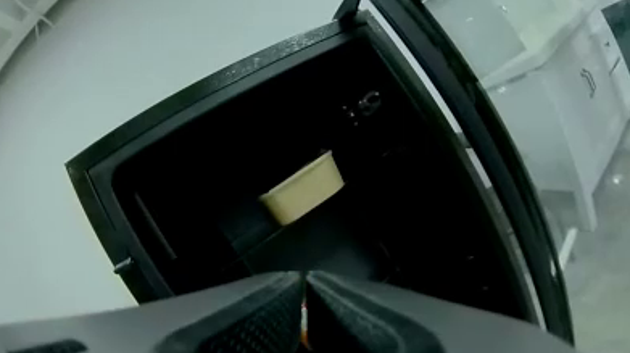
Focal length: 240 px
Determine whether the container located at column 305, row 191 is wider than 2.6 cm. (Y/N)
Y.
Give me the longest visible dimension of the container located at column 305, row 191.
Best guess, 3.9 in.
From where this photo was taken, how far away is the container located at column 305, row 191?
It's about 11.2 in away.
